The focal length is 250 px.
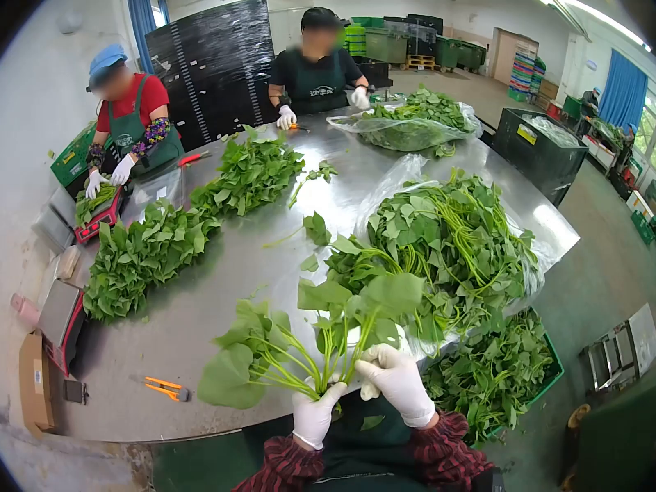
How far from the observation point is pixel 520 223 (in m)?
0.69

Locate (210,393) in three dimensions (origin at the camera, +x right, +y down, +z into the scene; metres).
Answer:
(-0.156, 0.192, 0.262)

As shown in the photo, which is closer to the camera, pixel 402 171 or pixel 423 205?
pixel 423 205

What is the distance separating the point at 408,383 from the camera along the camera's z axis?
0.914ft

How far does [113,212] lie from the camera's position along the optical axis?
0.83 metres

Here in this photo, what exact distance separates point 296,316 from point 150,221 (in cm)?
51.0

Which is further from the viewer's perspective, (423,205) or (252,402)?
(423,205)

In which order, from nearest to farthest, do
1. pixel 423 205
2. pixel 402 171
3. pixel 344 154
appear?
pixel 423 205
pixel 402 171
pixel 344 154

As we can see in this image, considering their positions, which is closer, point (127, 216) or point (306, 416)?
point (306, 416)

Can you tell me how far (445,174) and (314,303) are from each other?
873 millimetres

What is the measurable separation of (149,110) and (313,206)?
3277mm

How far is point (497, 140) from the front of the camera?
1060 millimetres

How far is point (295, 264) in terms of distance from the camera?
2.194ft

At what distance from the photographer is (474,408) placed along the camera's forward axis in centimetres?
53.1

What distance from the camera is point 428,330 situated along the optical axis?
508 millimetres

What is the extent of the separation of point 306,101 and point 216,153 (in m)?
0.56

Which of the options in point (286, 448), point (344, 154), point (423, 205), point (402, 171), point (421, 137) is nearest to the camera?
point (286, 448)

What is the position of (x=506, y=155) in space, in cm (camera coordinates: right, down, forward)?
(92.7, -48.6, 101.3)

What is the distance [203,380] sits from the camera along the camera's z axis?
26.3 centimetres

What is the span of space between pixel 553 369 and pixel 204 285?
1.30 meters

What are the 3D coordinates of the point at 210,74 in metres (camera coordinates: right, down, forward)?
(-1.153, -1.711, 1.863)

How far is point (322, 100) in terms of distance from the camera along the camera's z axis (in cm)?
124.5

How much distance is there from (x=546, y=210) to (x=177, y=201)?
1.54m
